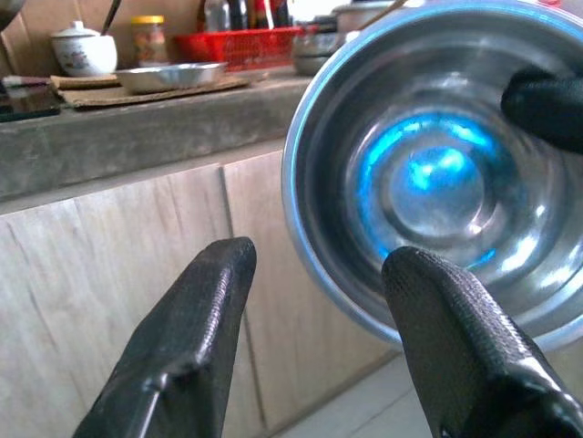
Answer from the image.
**What's the depth of the point at (117, 235) in this frame? No need to be exact.**
Approximately 497 mm

**How far from the point at (272, 343) is the point at (301, 182)? No need to be exact.**
Approximately 647 mm

**Estimate depth: the point at (246, 137). No need to be exact.**
Approximately 544 mm

**What distance is there between the point at (246, 137) and the point at (318, 332)? No need to be exact.**
Approximately 462 mm

